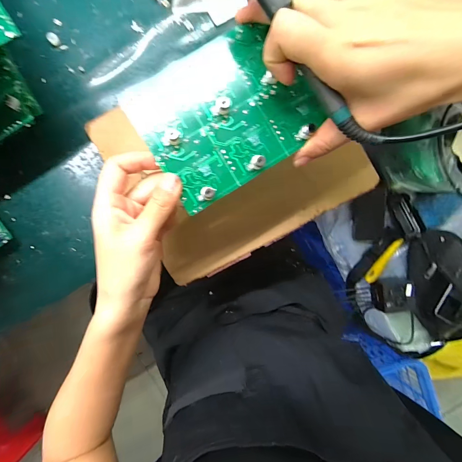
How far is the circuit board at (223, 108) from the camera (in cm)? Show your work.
Edges: (161, 170), (304, 80)
True size ≈ 13.0 cm
Apparent size = √((304 - 161)² + (170 - 80)²) = 169 px
Focal length ≈ 270 px
Depth = focal length × true size / apparent size = 270 × 13.0 / 169 = 20.8 cm
